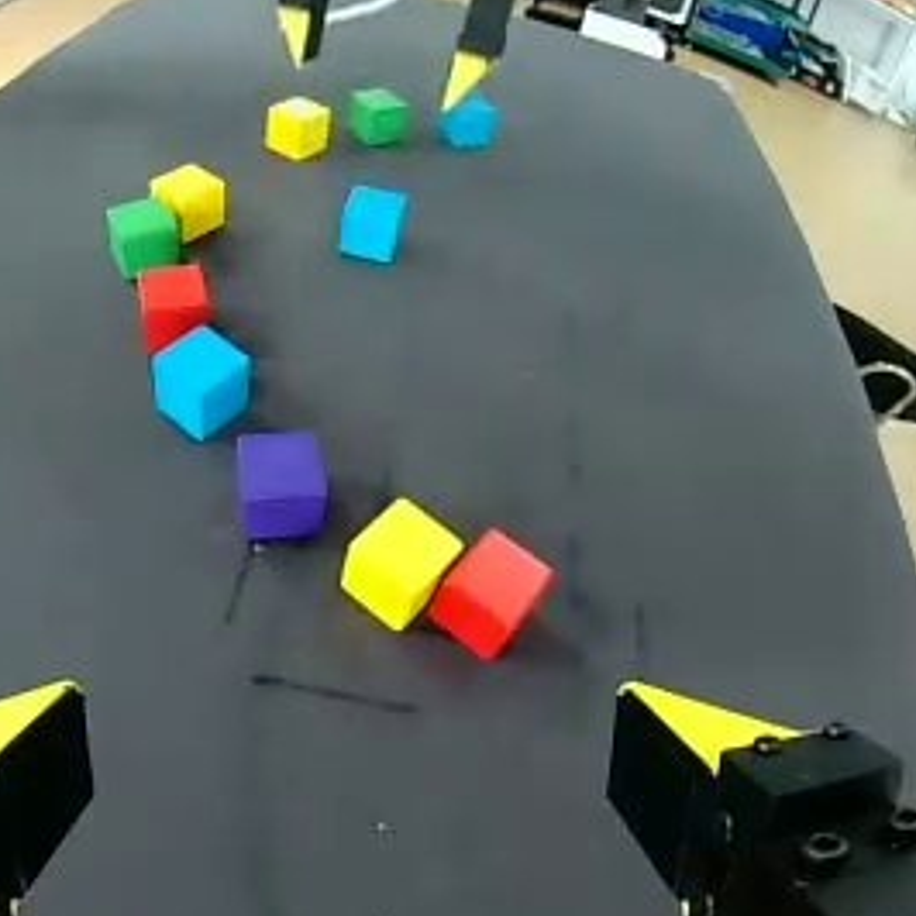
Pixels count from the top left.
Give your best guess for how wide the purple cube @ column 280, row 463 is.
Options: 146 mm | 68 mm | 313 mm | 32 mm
32 mm

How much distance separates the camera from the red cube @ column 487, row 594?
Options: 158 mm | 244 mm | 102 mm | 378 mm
244 mm

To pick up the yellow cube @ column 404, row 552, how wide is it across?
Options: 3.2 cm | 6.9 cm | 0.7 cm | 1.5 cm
3.2 cm

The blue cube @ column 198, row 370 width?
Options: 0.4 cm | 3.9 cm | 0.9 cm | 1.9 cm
3.9 cm

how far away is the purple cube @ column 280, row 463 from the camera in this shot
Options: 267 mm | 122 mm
267 mm

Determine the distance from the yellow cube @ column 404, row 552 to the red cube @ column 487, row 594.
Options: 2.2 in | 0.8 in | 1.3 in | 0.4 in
1.3 in

